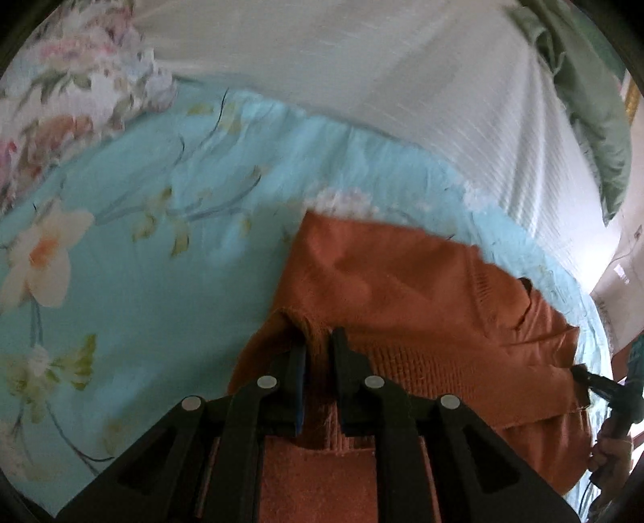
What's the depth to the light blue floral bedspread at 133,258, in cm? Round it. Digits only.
11

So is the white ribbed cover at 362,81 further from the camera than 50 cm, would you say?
no

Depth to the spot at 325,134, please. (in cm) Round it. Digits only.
23

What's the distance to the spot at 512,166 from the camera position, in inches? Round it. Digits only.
10

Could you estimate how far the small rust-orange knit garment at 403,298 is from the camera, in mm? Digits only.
146

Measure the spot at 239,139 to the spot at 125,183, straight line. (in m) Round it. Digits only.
0.10

